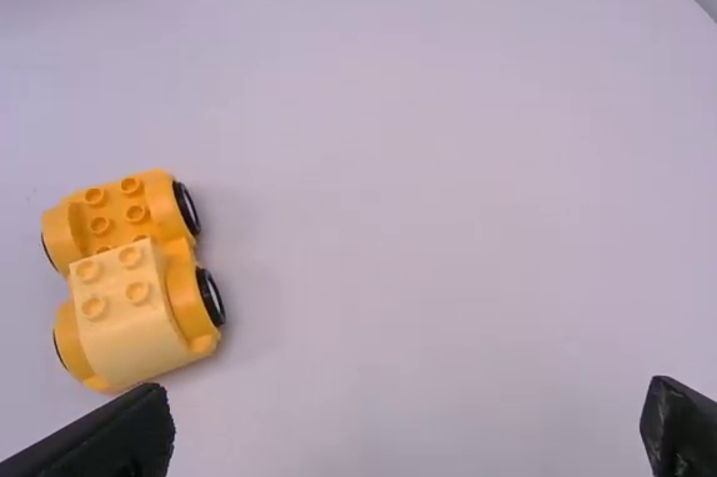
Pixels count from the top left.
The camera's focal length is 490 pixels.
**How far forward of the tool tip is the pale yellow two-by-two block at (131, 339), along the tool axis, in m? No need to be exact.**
The pale yellow two-by-two block at (131, 339) is 0.08 m ahead.

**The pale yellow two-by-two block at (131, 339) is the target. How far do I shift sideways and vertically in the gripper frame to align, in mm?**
The in-plane displacement from the gripper axis to the pale yellow two-by-two block at (131, 339) amounts to 104 mm to the left and 47 mm down.

